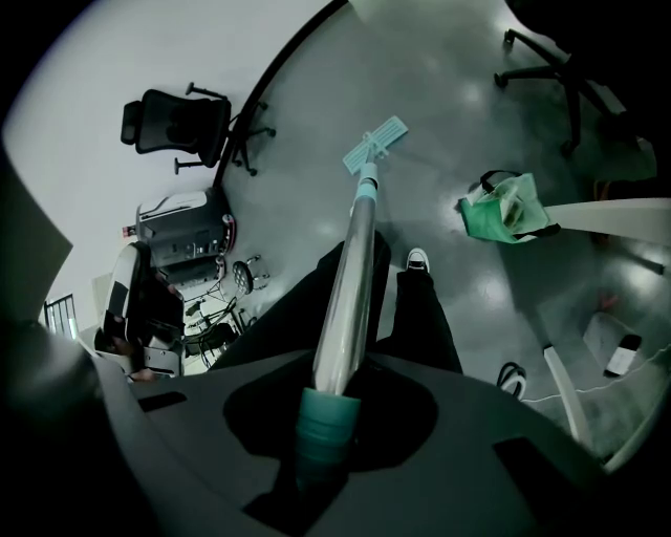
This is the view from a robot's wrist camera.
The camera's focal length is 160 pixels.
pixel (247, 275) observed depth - 1.35 m
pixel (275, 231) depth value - 1.26 m
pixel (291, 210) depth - 1.09 m
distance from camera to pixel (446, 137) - 0.49 m
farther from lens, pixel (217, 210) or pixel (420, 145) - pixel (217, 210)
